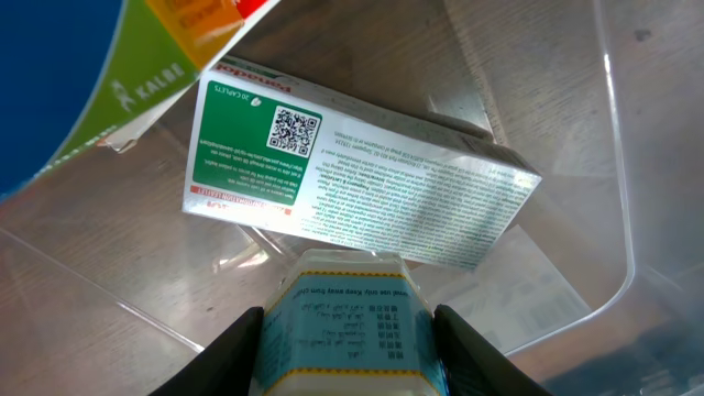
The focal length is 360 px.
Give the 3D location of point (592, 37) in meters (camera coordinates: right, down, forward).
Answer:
(0.094, -0.064, 0.140)

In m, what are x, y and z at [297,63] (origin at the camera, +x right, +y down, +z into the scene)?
(-0.021, -0.050, 0.131)

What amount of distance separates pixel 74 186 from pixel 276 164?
0.097 meters

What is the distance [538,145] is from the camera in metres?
0.163

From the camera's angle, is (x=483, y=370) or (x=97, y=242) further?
(x=97, y=242)

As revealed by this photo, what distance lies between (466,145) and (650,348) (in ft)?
0.922

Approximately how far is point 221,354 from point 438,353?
5.0cm

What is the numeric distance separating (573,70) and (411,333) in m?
0.136

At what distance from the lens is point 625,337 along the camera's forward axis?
0.265 meters

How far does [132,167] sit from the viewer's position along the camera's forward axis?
146mm

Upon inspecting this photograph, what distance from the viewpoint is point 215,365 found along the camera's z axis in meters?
0.065

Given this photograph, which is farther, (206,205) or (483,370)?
(206,205)

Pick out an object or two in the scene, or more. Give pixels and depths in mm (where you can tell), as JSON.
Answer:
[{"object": "small light-blue box", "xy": [343, 323], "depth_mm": 70}, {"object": "container floor", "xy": [550, 297]}]

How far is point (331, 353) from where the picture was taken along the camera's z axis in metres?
0.066

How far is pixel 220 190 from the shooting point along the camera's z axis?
0.395 ft

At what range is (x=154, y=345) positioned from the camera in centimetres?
20.5

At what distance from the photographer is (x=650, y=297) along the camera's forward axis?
0.794 ft

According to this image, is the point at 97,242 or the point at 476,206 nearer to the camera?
the point at 476,206
